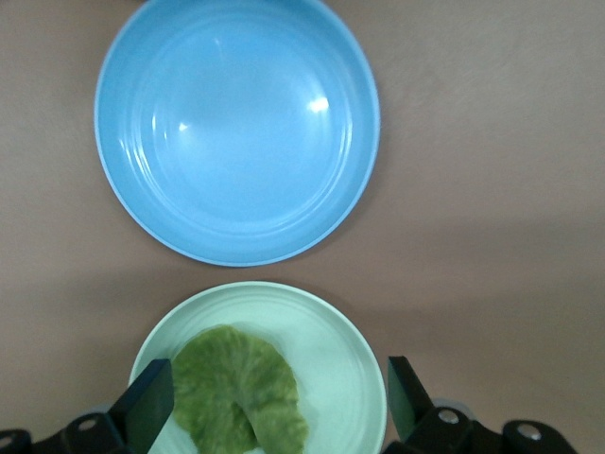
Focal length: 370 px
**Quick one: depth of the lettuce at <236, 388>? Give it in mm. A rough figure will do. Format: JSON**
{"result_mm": 287}

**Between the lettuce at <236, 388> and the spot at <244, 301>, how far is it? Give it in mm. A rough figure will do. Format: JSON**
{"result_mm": 70}

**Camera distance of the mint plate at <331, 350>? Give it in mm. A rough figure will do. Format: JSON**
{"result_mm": 290}

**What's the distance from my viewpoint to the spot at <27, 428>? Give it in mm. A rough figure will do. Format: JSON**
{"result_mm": 315}

